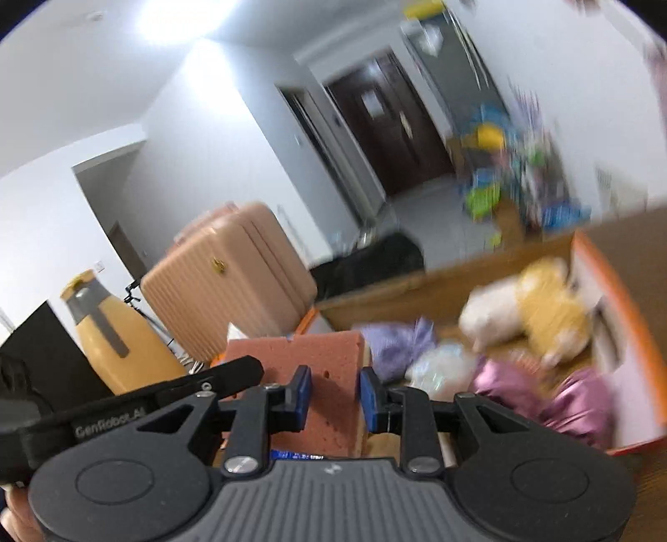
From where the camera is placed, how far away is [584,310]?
0.195 metres

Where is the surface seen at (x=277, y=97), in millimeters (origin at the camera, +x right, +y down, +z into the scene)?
(-606, -2167, 2745)

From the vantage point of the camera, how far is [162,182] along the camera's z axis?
2961 mm

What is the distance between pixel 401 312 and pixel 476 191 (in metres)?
2.409

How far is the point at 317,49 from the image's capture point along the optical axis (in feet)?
10.655

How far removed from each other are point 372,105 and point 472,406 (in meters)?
4.692

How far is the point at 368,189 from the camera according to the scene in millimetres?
4103

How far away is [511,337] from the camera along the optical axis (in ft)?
0.863

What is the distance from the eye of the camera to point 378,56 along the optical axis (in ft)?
10.848

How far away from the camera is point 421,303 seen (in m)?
0.340

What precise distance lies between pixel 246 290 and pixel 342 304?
0.507ft

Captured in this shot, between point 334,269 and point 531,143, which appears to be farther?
point 531,143

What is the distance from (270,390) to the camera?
0.320 ft

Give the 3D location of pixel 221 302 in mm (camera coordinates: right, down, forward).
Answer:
(-185, 1, 481)

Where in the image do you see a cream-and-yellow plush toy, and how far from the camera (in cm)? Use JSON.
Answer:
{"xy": [538, 309], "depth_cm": 22.2}

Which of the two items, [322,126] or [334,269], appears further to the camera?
[322,126]

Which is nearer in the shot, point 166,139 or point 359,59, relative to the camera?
point 166,139

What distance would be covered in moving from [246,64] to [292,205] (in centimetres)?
166.4
